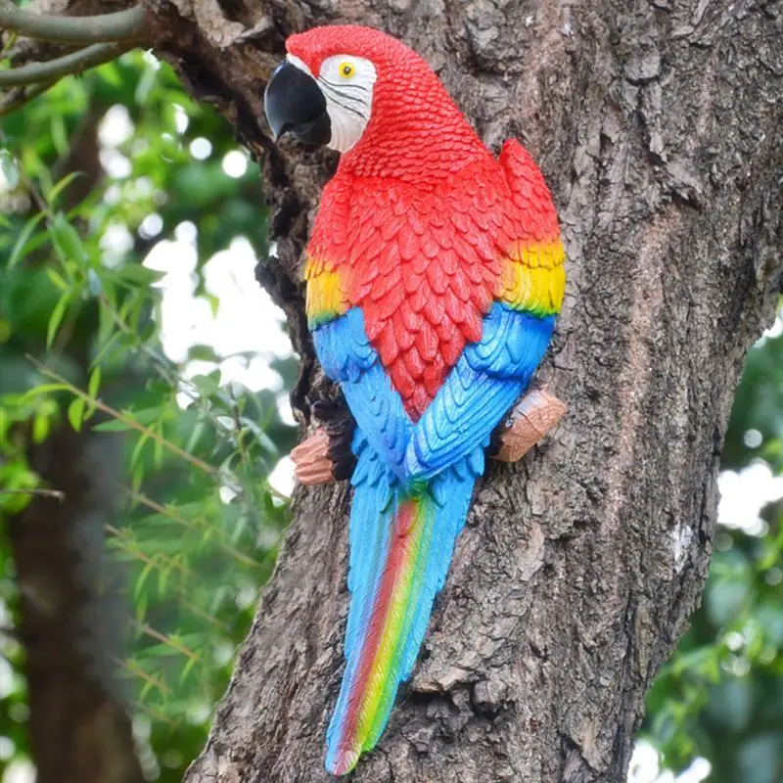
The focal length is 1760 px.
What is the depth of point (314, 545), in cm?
74.5
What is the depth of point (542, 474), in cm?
70.8
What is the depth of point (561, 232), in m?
0.736
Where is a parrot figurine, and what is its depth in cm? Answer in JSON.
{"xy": [411, 331], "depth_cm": 68.9}
